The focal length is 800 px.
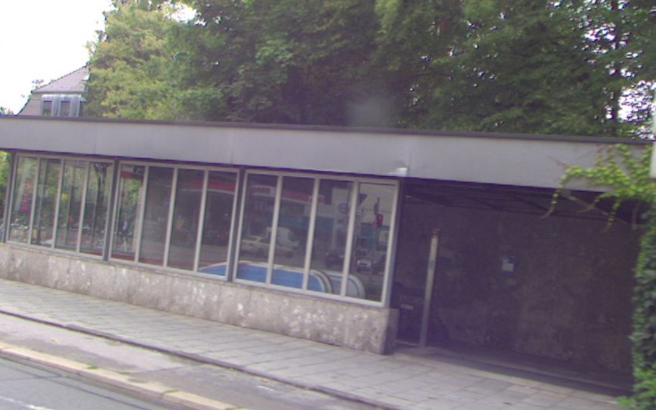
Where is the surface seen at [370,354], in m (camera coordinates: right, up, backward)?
(0.59, -2.01, -11.15)

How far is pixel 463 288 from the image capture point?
1492 centimetres

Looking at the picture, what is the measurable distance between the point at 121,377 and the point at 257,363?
1.95 metres

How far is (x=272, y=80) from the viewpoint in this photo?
1527 centimetres

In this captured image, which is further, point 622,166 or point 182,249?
point 182,249

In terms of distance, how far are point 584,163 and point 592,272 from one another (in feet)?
15.5

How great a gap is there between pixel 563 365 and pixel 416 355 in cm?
292

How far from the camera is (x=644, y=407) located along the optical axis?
28.4 ft

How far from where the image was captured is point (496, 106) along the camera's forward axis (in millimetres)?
16290

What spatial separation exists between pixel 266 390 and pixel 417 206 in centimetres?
785

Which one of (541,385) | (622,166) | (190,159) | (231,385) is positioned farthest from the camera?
(190,159)

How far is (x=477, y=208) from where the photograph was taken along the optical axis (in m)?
15.0

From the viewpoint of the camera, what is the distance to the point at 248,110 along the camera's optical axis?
15599mm

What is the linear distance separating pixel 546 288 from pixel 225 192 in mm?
7500

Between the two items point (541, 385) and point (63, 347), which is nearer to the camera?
point (63, 347)

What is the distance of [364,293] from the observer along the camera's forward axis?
13.2 metres

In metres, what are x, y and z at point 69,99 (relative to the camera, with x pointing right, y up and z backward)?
(-18.64, 7.27, -58.26)

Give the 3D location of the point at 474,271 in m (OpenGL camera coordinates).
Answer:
(2.71, -1.19, -14.83)

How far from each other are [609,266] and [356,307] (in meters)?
4.85

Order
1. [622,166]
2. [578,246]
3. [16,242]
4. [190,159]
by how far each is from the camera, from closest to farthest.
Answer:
[622,166] → [190,159] → [578,246] → [16,242]

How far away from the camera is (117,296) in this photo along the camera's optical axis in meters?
14.0

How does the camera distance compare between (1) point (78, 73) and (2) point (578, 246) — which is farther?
(1) point (78, 73)

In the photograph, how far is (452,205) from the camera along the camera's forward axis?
49.8ft
